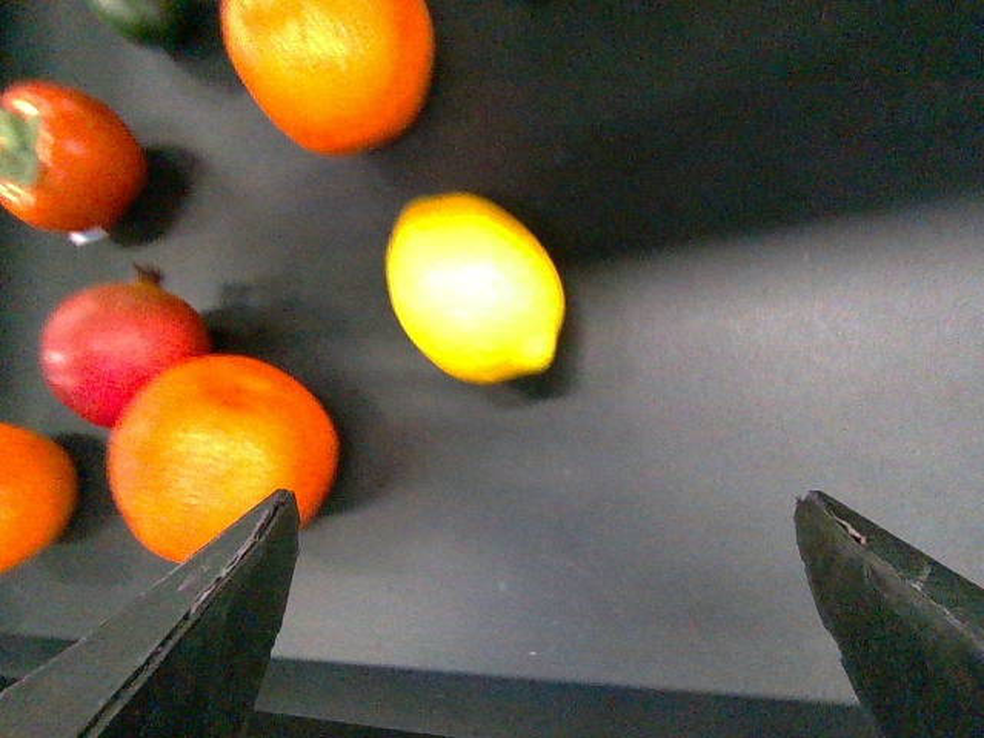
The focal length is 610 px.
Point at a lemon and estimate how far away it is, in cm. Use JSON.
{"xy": [474, 286], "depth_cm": 22.3}
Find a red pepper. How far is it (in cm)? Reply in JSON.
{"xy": [62, 154], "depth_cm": 34.3}
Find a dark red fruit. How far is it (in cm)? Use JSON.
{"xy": [122, 346], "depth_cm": 29.1}
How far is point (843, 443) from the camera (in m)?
0.218
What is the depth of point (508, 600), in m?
0.256
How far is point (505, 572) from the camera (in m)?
0.258
